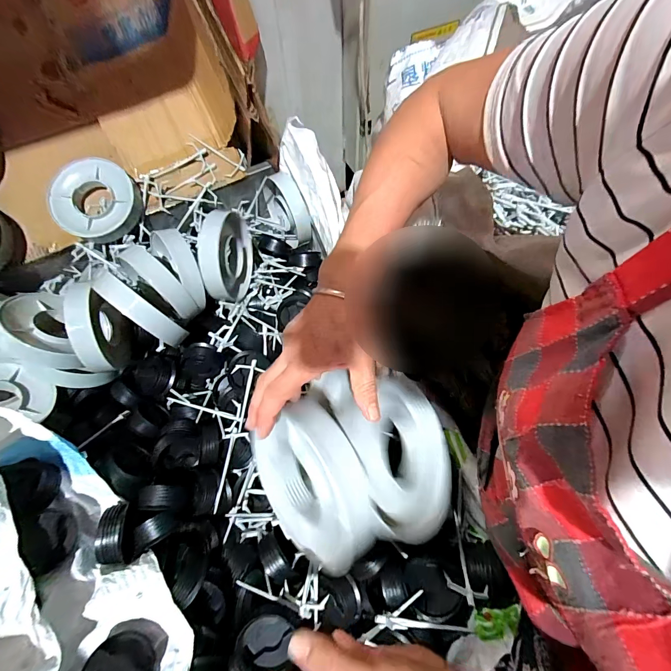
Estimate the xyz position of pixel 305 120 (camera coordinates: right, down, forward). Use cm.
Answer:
(-6.5, -47.0, 72.8)

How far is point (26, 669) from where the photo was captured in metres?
0.329

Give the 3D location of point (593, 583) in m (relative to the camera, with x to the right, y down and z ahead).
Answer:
(0.155, 0.149, 0.201)

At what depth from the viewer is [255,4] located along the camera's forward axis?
0.529 m

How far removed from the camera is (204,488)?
1.671ft

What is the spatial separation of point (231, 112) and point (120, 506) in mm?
708

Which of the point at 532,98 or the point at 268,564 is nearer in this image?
the point at 532,98

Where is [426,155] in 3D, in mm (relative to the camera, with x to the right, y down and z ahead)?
(80, -160, 295)

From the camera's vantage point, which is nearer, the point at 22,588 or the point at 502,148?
the point at 502,148

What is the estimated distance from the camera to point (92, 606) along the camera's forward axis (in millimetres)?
391

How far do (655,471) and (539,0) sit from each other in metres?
0.675

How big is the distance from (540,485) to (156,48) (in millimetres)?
965

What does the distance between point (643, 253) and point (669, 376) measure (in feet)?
0.213

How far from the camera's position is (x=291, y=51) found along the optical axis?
1.971ft

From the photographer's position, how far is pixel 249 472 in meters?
0.568

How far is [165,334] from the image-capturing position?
523 millimetres

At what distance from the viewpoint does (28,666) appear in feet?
1.086

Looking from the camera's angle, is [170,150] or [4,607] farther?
[170,150]

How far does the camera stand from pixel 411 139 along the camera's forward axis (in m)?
0.300

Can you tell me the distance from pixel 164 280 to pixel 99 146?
388mm

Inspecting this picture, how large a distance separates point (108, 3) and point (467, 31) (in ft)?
2.308

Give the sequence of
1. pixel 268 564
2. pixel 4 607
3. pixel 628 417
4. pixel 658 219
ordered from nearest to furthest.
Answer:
1. pixel 658 219
2. pixel 628 417
3. pixel 4 607
4. pixel 268 564

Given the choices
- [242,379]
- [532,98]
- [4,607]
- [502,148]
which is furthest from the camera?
[242,379]
